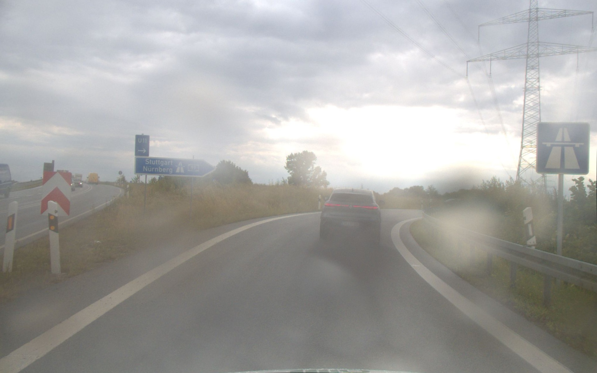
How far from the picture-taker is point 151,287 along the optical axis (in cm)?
686

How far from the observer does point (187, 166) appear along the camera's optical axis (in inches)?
883

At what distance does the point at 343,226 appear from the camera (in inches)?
536

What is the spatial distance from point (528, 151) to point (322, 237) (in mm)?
6258

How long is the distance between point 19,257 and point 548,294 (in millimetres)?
8446

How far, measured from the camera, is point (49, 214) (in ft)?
28.9

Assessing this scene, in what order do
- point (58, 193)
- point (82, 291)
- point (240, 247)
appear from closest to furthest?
point (82, 291), point (58, 193), point (240, 247)

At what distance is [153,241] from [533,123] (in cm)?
841

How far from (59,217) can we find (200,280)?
2952mm

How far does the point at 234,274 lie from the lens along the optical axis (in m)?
8.24

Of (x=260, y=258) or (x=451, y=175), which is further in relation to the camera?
(x=260, y=258)

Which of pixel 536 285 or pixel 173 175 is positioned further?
pixel 173 175

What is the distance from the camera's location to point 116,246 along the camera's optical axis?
36.8 ft

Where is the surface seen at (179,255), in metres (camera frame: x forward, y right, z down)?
(9.92, -2.45, 1.35)

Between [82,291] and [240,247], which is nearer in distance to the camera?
[82,291]

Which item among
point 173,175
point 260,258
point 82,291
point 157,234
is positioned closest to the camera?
point 82,291

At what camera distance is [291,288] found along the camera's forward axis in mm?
7611

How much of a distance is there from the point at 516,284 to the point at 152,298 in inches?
224

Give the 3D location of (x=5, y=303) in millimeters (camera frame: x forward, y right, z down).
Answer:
(6045, -3585, 1373)

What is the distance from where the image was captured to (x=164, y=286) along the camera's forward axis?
7044 mm

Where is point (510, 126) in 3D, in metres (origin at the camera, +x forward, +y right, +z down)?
(8.07, 3.33, -0.88)

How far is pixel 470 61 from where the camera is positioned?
28.4ft

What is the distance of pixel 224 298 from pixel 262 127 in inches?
650
